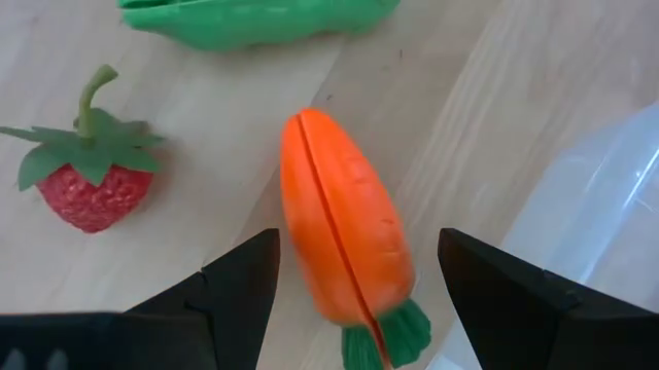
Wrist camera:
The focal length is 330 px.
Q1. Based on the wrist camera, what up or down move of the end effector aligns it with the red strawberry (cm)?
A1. up by 2.8 cm

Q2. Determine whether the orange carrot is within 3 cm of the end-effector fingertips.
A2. yes

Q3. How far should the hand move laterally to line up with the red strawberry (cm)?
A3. left by 7.5 cm

